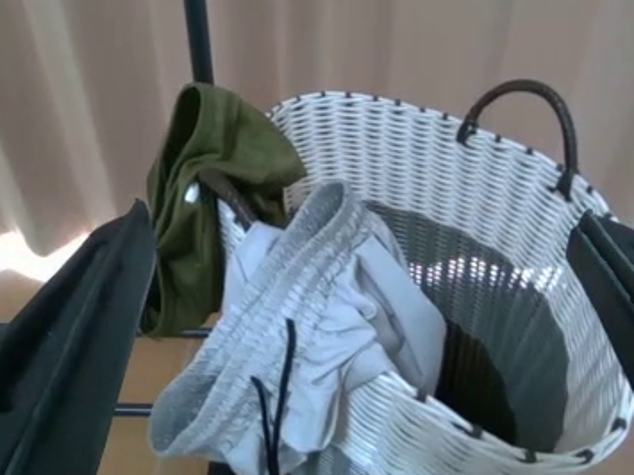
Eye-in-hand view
Q: Say the depth of the point at x=609, y=165. Give it in meters. Leave out the unit.
A: 0.955
Q: Judging by depth only, is the point at x=336, y=295 nearer to the viewer than the point at x=474, y=208?
A: Yes.
Q: Which is the closer of the two, the point at x=36, y=2 or the point at x=425, y=113?
A: point at x=425, y=113
